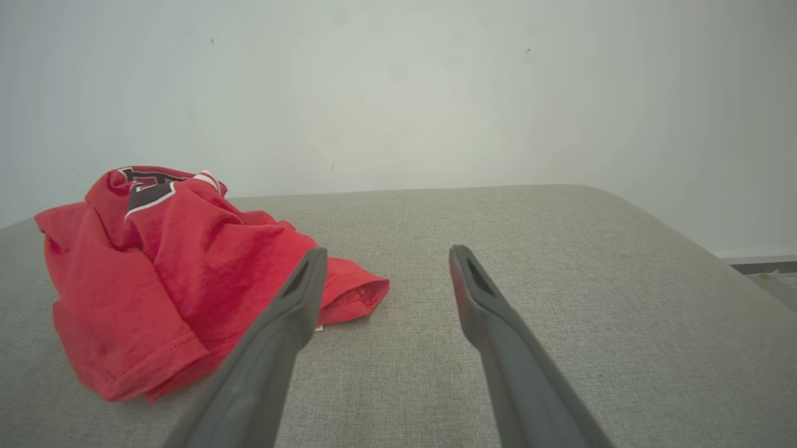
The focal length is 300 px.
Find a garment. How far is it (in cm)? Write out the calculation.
Location: (170, 263)
Edges: (70, 361), (216, 180)
Span in the image = √((216 − 70)² + (361 − 180)²) = 233 px
Actual span ≈ 17.2 cm
Distance = focal length × actual span / span in the image = 300 × 17.2 / 233 = 22.1 cm
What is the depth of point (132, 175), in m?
0.267
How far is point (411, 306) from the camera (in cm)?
25.6
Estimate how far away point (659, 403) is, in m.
0.186
